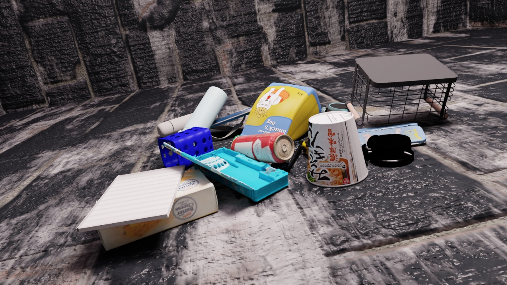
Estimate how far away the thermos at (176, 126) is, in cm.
129.7
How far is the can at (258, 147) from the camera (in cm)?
82.7
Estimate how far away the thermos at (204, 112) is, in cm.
107.3
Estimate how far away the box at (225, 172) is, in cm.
75.0
